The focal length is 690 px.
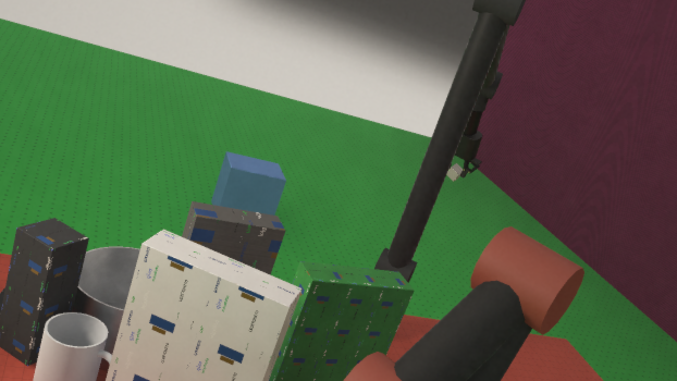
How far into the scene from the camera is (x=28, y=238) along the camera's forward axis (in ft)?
3.198

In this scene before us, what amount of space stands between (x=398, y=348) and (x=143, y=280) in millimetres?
709

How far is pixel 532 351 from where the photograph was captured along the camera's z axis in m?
1.616

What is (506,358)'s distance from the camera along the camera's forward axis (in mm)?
753

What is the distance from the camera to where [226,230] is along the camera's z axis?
125.7 centimetres

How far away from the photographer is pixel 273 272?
291.7cm

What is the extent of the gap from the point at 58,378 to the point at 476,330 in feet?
1.951

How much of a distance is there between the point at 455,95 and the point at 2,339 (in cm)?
81.8

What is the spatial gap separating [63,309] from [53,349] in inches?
3.97

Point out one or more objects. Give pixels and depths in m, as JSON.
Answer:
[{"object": "box", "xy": [328, 344], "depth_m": 1.010}, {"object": "mug", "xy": [69, 364], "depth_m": 0.955}]

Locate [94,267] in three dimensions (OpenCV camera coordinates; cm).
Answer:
(-41.1, 13.0, 117.6)

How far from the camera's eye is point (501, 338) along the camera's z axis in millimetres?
734

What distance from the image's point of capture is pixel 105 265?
119.2 centimetres

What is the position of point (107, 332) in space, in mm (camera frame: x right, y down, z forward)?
(-332, 205, 999)

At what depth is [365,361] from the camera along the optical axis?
0.735 meters
